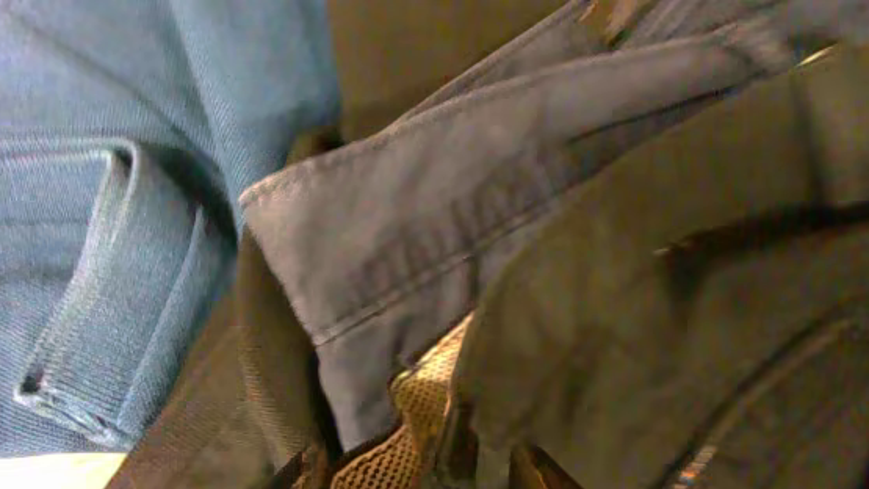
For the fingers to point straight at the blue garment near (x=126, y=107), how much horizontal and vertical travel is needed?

8.6cm left and 5.6cm up should do it.

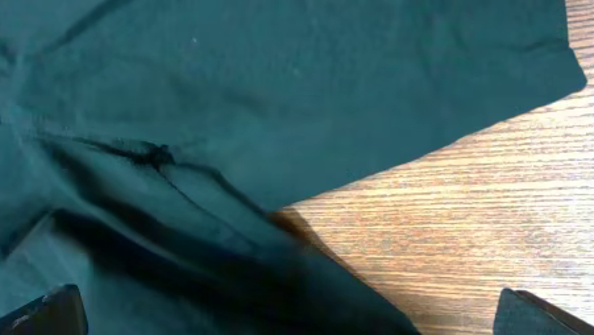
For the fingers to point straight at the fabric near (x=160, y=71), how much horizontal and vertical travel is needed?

7.6cm left and 1.5cm up should do it.

